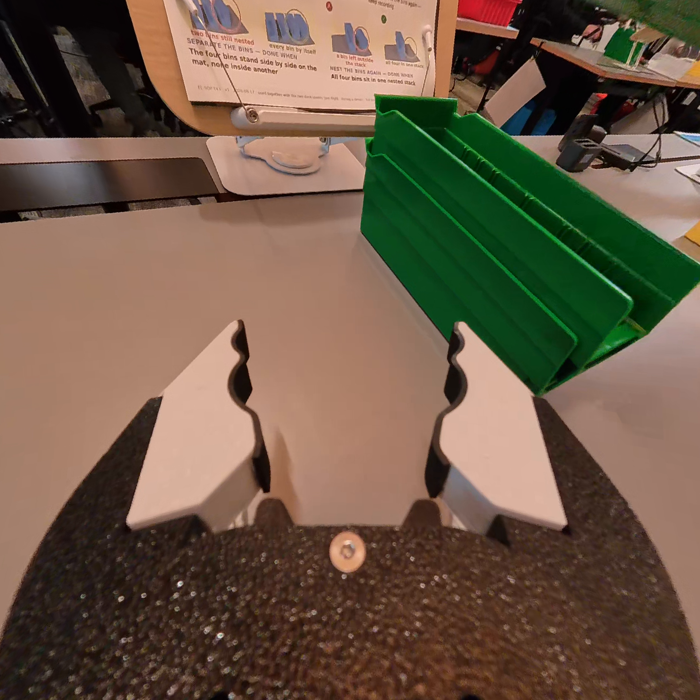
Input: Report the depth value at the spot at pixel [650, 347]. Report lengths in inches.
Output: 14.1 inches
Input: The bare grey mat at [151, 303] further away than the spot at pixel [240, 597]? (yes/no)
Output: yes
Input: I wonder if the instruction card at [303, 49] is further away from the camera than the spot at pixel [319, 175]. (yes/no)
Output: no
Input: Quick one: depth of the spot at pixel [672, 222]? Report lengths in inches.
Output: 24.0 inches
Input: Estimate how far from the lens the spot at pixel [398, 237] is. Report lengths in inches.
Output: 12.5 inches
